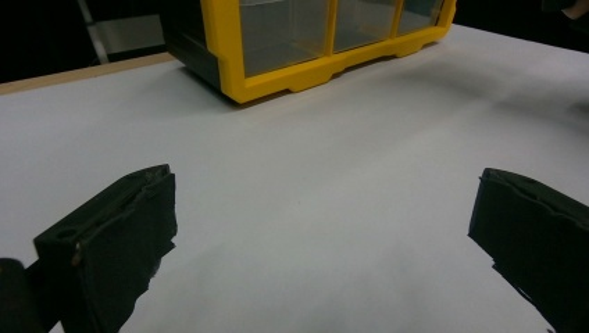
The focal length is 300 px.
Between pixel <172, 106> and pixel <121, 144>, the one more in the foreground is pixel <121, 144>.
In this photo, of pixel <175, 118> and pixel <527, 272>, the more distant one is pixel <175, 118>.
The nearer to the camera, of pixel <84, 114> and pixel <97, 151>, is pixel <97, 151>.
In camera coordinates, pixel <520, 160> has a depth of 24.4 centimeters.
As the crow flies, pixel <84, 114> to pixel <97, 151> is 7.1 centimeters.
